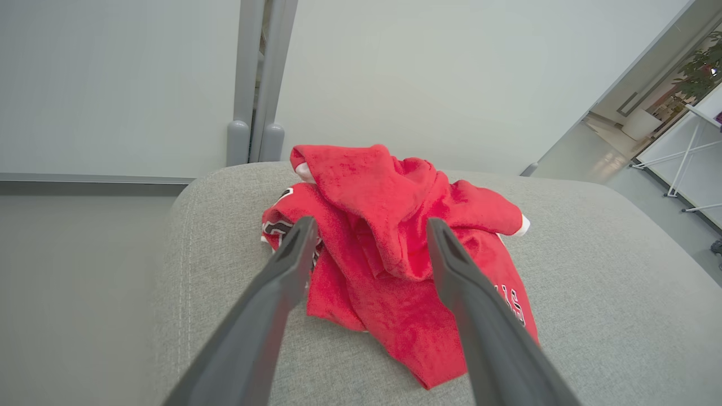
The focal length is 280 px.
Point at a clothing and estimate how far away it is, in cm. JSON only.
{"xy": [383, 186], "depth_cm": 17.5}
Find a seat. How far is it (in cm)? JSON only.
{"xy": [609, 270], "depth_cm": 40.7}
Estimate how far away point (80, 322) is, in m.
0.42
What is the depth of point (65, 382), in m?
0.37
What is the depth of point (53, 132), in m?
0.44
